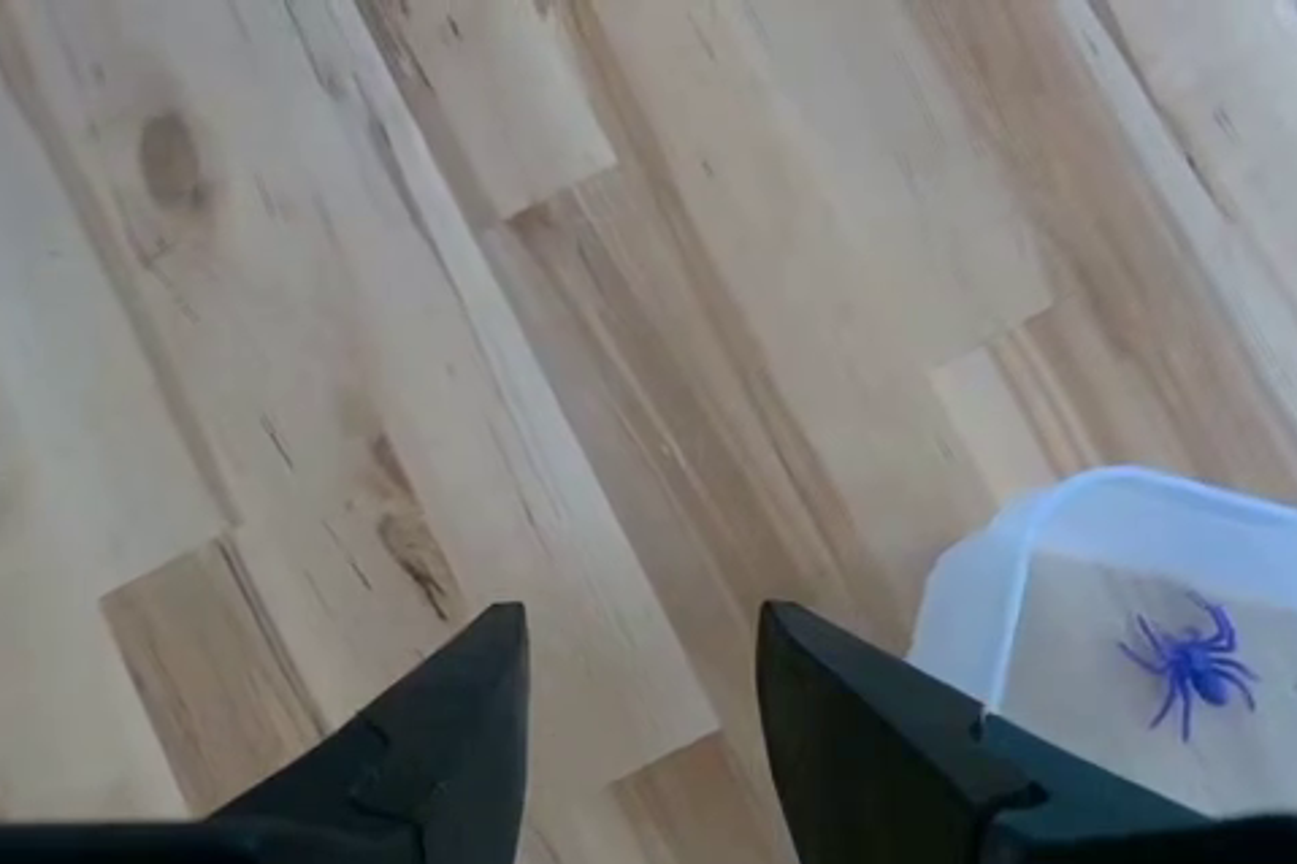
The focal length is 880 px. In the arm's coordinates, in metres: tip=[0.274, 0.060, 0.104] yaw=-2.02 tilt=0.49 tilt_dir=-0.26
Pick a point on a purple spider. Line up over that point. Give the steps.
Purple spider: pixel (1195, 664)
Where the gripper would land: (659, 613)
Gap right in the picture ≈ 0.131 m
Gap up in the picture ≈ -0.012 m
Picture right, in the arm's axes = (cos(yaw), sin(yaw)) = (cos(-2.02), sin(-2.02)) = (-0.434, -0.901)
Picture up, in the arm's axes = (-sin(yaw), cos(yaw)) = (0.901, -0.434)
Move = gap right × picture right + gap up × picture up = 0.131 × (-0.434, -0.901) + (-0.012) × (0.901, -0.434) = (-0.068, -0.113) m
Target = tip + move = (0.274, 0.060) + (-0.068, -0.113) = (0.206, -0.053) m
Distance to move = √((-0.068)² + (-0.113)²) = 0.132 m
Lined up to begin with (within 0.02 m)? 0.132 ≥ 0.02, so no
